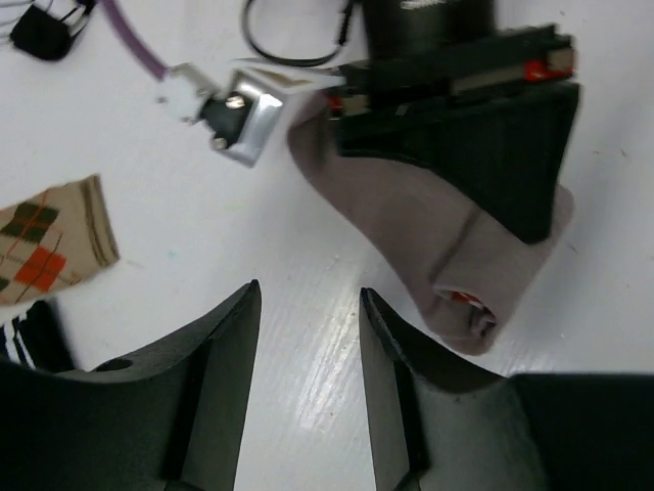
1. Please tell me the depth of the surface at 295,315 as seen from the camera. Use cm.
26.2 cm
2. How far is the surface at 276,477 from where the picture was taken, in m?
0.257 m
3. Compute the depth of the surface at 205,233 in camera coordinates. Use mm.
283 mm
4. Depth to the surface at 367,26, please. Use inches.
6.6 in
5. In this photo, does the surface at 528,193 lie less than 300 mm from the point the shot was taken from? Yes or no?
yes
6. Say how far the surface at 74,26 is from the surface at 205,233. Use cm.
20.8 cm
